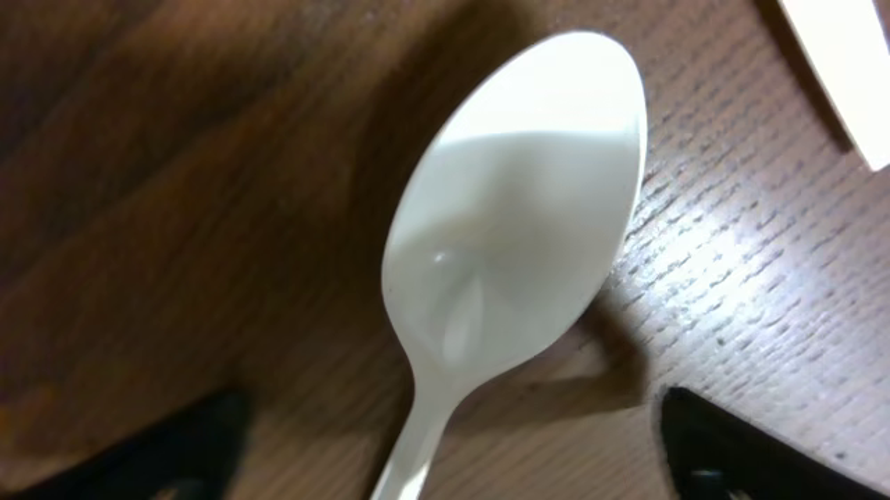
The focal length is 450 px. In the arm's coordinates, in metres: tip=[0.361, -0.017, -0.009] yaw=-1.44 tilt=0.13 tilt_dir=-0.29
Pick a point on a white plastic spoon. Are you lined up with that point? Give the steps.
White plastic spoon: at (508, 229)
Where the gripper would land: (443, 410)
Offset right in the image: about 0.010 m
Offset up in the image: about 0.040 m
Image right, in the arm's axes = (cos(yaw), sin(yaw)) = (cos(-1.44), sin(-1.44)) = (0.130, -0.991)
Image up, in the arm's axes = (-sin(yaw), cos(yaw)) = (0.991, 0.130)
Move = offset right * image right + offset up * image up = 0.010 * (0.130, -0.991) + 0.040 * (0.991, 0.130) = (0.041, -0.005) m
Target = tip + move = (0.361, -0.017) + (0.041, -0.005) = (0.402, -0.022) m
Length of the move = sqrt(0.041^2 + (-0.005)^2) = 0.041 m
Lined up (within 0.02 m)? 0.041 >= 0.02, so no
